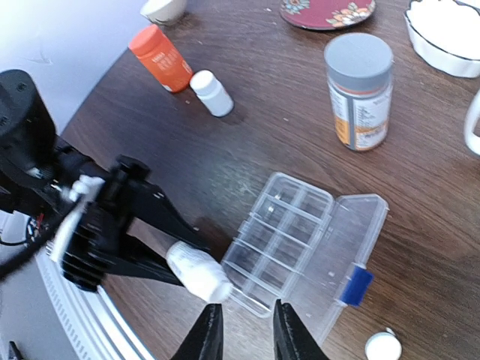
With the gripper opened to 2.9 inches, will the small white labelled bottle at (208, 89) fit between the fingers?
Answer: yes
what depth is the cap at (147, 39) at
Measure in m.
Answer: 0.293 meters from the camera.
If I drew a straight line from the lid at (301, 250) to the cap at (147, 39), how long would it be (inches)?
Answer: Approximately 12.7 inches.
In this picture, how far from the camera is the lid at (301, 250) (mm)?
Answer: That's 224 millimeters.
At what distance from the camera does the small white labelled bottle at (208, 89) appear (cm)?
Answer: I'd say 28.6 centimeters.
